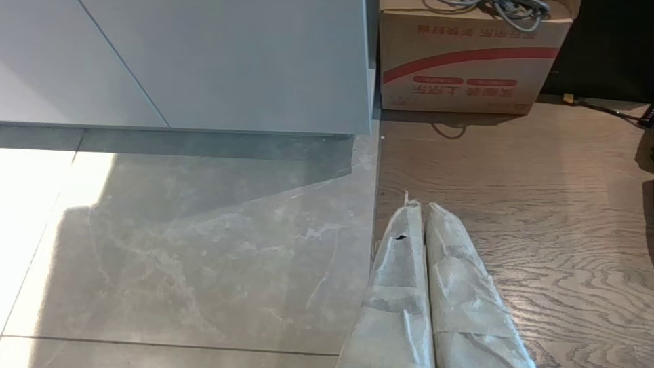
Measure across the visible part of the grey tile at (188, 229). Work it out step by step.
True size: about 59.2 cm
Edges: (52, 221), (370, 240)
Apparent size = sqrt((370 - 52)^2 + (240 - 221)^2) = 319 px
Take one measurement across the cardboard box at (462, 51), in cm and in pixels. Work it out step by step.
True size: about 30.3 cm
Edges: (381, 51), (557, 51)
Apparent size = 557 - 381 = 176 px
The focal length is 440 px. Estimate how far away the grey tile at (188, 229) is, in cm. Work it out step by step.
Depth = focal length * true size / apparent size = 440 * 59.2 / 319 = 81.7 cm
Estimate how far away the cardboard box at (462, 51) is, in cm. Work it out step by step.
Depth = focal length * true size / apparent size = 440 * 30.3 / 176 = 75.8 cm
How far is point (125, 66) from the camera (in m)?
0.636
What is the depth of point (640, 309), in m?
0.740
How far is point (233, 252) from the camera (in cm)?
78.6
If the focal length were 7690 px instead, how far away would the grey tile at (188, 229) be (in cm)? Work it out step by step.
Depth = focal length * true size / apparent size = 7690 * 59.2 / 319 = 1427.1 cm
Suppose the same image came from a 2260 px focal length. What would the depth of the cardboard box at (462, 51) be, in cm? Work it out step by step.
Depth = focal length * true size / apparent size = 2260 * 30.3 / 176 = 389.1 cm
